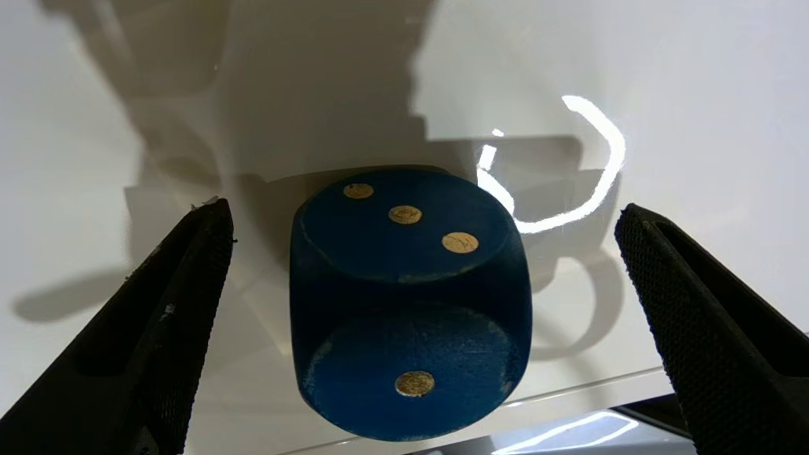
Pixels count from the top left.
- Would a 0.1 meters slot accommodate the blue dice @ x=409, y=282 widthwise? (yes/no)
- yes
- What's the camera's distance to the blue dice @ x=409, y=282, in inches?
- 3.9 inches
